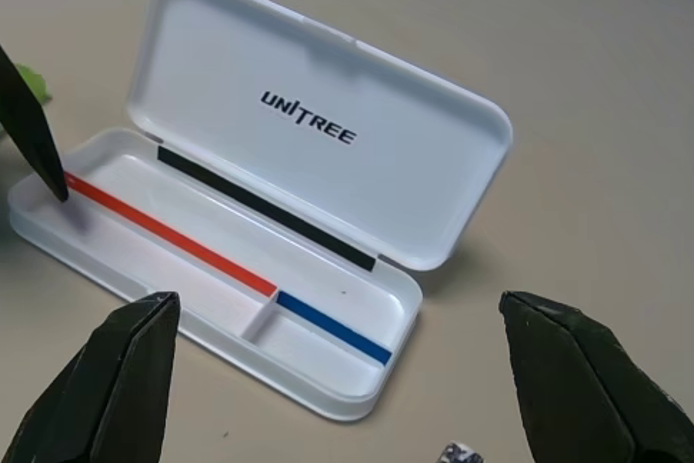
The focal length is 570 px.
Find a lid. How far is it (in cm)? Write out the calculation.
Location: (371, 147)
Edge pixels: (143, 44), (480, 199)
Span in the image = sqrt((480 - 143)**2 + (199 - 44)**2) = 371 px
Physical span ~ 18.5 cm
Depth = focal length * physical span / span in the image = 570 * 18.5 / 371 = 28.4 cm
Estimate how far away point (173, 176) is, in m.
0.31
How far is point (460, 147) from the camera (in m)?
0.26
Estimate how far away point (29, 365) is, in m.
0.21
